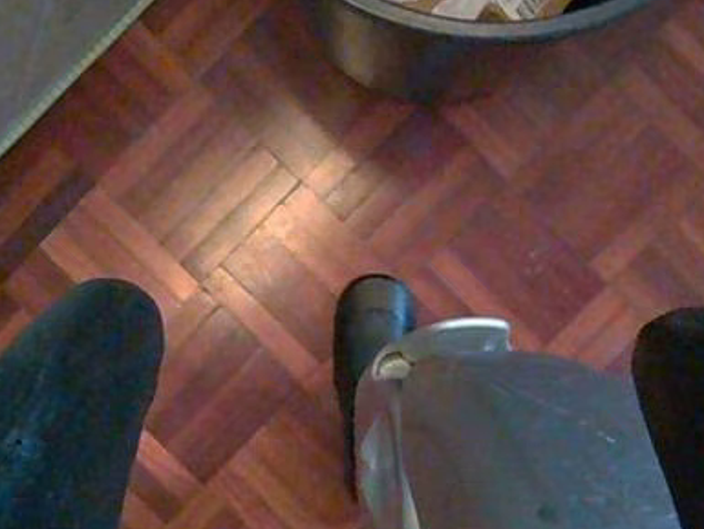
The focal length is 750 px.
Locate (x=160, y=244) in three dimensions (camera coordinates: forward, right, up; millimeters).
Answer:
(613, -160, 15)

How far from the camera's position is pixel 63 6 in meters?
0.522

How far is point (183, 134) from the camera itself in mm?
616

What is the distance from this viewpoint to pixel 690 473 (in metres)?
0.088

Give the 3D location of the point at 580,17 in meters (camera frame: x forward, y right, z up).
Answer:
(0.334, 0.102, 0.110)

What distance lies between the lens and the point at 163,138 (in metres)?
0.615

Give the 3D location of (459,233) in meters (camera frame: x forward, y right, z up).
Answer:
(0.621, 0.090, 0.024)

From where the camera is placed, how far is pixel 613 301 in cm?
62.1

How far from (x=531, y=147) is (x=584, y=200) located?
0.207 ft

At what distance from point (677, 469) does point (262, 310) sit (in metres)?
0.536

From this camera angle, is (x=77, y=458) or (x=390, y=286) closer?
(x=77, y=458)

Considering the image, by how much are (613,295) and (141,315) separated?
583 mm

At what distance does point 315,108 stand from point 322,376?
0.733 feet

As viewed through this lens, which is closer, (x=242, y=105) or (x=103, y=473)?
(x=103, y=473)

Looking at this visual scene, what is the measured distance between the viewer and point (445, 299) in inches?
24.38

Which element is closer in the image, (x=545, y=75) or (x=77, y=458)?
(x=77, y=458)

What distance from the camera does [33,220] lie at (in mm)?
607

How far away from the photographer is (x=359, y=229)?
61.9 cm

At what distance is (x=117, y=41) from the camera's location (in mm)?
613

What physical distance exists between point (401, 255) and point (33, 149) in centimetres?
31.7

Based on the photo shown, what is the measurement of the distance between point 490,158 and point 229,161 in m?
0.219
